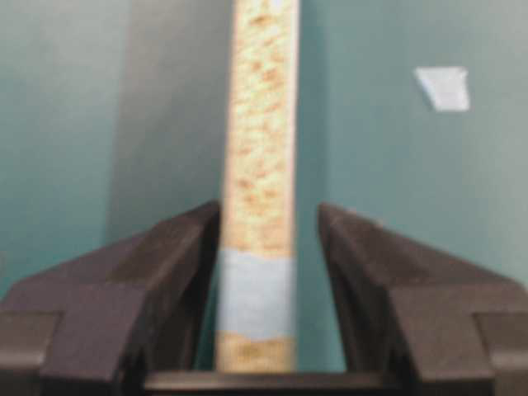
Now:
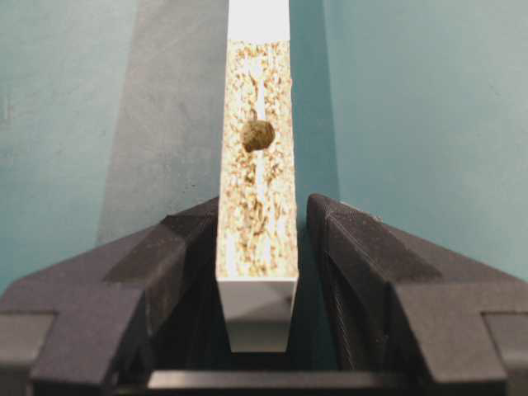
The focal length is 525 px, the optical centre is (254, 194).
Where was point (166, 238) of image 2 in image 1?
on the gripper
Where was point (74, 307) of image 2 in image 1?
on the gripper
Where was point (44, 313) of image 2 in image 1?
on the gripper
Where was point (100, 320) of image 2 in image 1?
on the gripper
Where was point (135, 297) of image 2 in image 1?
on the gripper
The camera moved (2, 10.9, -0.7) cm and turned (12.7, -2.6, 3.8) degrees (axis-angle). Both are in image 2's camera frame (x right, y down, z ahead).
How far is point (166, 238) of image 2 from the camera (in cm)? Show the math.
In image 1: it moves with the camera, so can't triangulate
Depth ≈ 11.1 cm
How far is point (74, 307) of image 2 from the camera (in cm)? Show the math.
In image 1: it moves with the camera, so can't triangulate
Depth ≈ 8.0 cm
